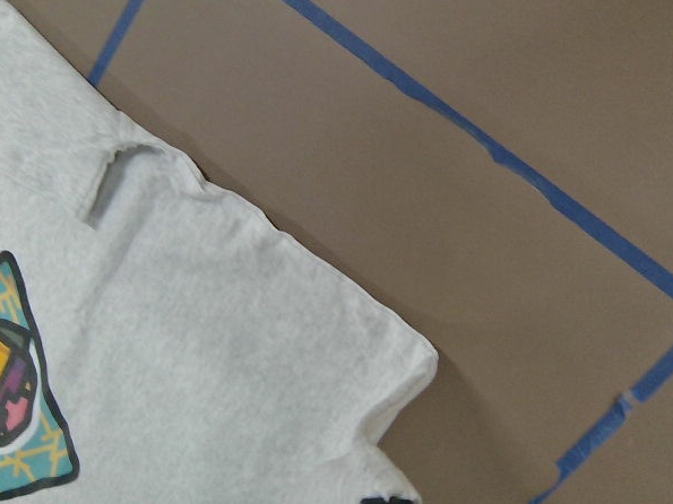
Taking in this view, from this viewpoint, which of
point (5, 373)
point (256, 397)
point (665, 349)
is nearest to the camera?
point (665, 349)

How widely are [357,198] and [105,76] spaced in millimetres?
207

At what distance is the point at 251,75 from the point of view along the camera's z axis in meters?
0.343

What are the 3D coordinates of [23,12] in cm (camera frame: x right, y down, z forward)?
(-23.6, -18.1, 39.3)

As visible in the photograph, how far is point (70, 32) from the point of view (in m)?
0.382

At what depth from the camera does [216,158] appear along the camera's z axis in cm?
35.5

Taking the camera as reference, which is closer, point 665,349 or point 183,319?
point 665,349

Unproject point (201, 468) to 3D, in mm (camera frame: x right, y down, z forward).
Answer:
(-96, 154, 374)

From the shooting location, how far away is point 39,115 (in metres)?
0.389

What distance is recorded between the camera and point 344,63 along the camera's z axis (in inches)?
12.77

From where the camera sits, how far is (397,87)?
0.316m

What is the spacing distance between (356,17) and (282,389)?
0.802ft

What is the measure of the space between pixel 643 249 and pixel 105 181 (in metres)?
0.352

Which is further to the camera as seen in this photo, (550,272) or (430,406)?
(430,406)

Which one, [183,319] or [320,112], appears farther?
[183,319]

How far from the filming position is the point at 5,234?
0.412 meters

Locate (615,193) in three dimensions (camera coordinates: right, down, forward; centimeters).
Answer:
(15.4, -3.2, 28.6)

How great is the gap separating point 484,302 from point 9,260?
0.361m

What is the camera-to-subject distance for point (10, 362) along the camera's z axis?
0.421m

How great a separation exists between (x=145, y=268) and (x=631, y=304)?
315 millimetres

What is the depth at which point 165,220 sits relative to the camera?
368 mm

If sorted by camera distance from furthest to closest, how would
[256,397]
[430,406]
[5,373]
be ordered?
[5,373]
[256,397]
[430,406]

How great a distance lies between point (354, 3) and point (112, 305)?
26.9 cm
